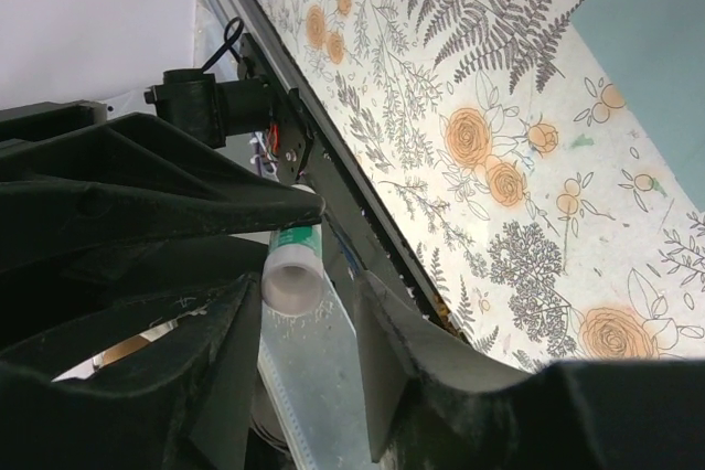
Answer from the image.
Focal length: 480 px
1. Quick one: is the glue stick under 34 mm wide?
Yes
2. Report the longest visible dimension of the glue stick.
The true length of the glue stick, not its pixel size, is 30 mm.
